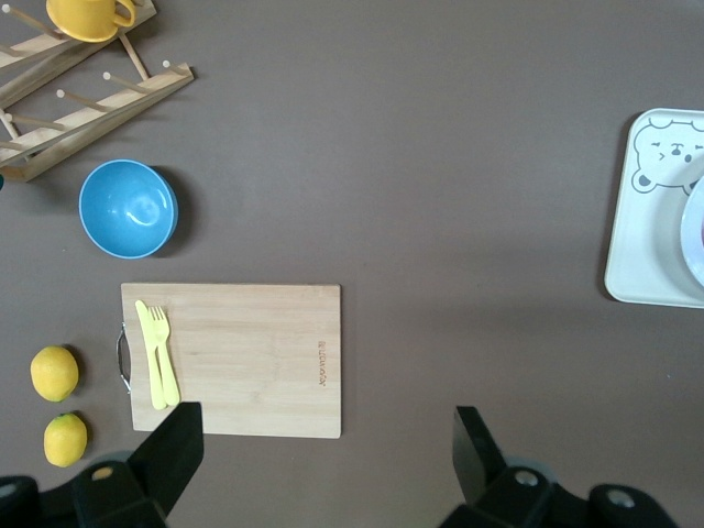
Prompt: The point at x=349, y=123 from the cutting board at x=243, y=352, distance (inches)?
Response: 14.6

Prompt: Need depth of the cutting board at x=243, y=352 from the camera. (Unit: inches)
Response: 25.3

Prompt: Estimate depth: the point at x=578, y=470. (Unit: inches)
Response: 25.9

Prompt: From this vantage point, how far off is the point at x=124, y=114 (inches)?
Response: 23.5

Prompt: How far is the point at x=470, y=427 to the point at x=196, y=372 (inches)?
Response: 23.7

